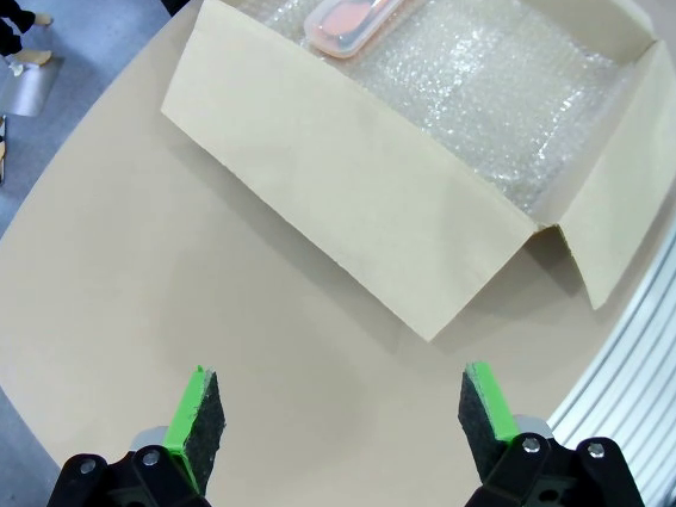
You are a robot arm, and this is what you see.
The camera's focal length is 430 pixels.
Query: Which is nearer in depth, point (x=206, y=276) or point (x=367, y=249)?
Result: point (x=367, y=249)
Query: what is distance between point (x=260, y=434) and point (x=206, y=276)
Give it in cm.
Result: about 16.2cm
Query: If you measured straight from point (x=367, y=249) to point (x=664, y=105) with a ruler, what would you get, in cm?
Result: about 31.8cm
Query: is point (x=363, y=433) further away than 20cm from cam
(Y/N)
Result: Y
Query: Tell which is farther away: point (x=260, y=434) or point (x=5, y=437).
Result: point (x=5, y=437)
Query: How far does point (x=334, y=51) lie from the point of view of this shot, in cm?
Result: about 39.8cm
